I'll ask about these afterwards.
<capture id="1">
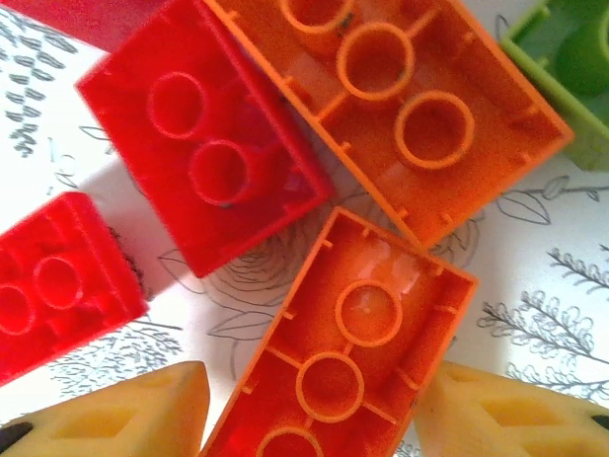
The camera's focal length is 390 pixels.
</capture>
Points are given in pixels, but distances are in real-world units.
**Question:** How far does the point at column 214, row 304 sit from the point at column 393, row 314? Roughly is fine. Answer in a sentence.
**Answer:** From the point at column 393, row 314 to the point at column 214, row 304 it is 5 cm.

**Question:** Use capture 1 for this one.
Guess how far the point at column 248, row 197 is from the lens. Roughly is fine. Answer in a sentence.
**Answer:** The camera is separated from the point at column 248, row 197 by 8 cm.

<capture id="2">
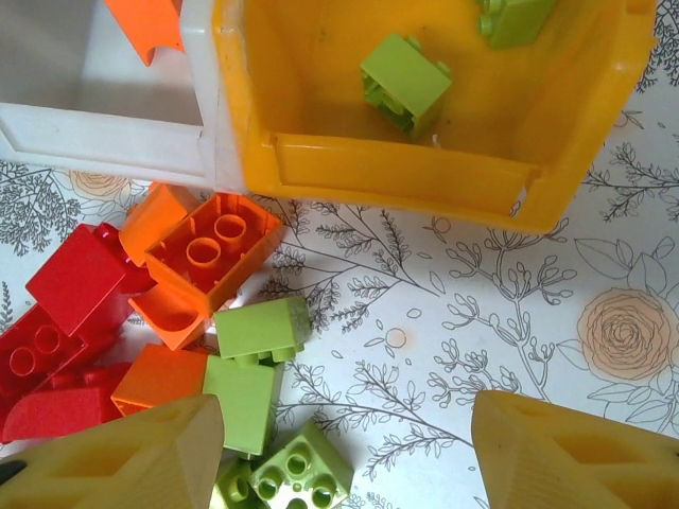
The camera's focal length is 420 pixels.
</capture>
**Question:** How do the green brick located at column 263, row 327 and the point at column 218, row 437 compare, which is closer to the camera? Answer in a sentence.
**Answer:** In this photo, of the green brick located at column 263, row 327 and the point at column 218, row 437, the one closer to the camera is the point at column 218, row 437.

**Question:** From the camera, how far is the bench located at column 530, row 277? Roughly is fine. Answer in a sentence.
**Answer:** The bench located at column 530, row 277 sits 18 cm from the camera.

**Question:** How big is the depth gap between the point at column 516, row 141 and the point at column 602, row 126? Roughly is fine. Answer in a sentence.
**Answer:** Depth-wise, the point at column 516, row 141 exceeds the point at column 602, row 126 by 6 cm.

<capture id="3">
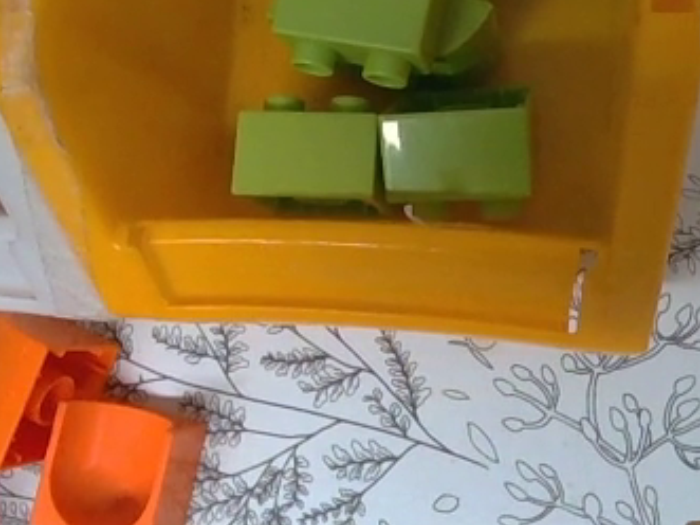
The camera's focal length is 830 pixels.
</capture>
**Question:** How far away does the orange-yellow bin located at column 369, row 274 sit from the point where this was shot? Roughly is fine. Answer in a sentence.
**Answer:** The camera is separated from the orange-yellow bin located at column 369, row 274 by 17 cm.

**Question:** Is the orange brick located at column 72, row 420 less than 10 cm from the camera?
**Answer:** No

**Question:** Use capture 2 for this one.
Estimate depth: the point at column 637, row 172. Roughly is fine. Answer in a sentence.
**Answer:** The depth of the point at column 637, row 172 is 18 cm.

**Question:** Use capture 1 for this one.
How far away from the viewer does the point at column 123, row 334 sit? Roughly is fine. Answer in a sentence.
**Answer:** The camera depth at the point at column 123, row 334 is 11 cm.

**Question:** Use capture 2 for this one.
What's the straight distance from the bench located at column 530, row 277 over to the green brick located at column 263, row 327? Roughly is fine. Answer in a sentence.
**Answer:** From the bench located at column 530, row 277 to the green brick located at column 263, row 327 it is 12 cm.

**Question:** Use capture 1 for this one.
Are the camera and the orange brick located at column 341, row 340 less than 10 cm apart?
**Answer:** Yes

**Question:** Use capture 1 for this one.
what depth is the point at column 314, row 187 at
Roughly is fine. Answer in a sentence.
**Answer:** From the lens, the point at column 314, row 187 is about 7 cm away.

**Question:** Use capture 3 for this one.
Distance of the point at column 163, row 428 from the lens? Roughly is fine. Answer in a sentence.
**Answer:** Looking through the camera, the point at column 163, row 428 is about 21 cm away.

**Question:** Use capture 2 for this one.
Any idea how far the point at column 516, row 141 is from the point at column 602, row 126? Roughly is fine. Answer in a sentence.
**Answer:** The Euclidean distance from the point at column 516, row 141 to the point at column 602, row 126 measures 6 cm.

